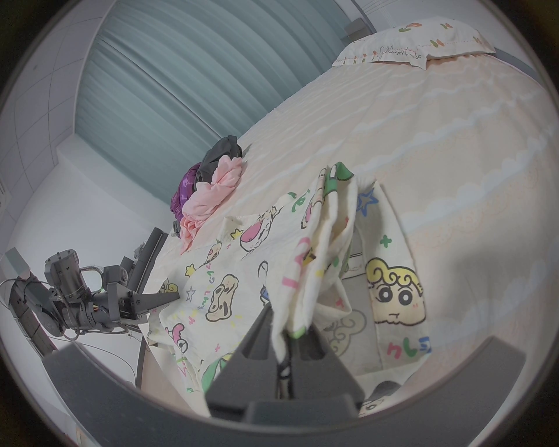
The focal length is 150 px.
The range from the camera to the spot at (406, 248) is 8cm.
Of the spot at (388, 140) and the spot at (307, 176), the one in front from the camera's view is the spot at (388, 140).
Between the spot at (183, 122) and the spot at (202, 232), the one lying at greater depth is the spot at (183, 122).
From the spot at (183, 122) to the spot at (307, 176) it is 179cm.
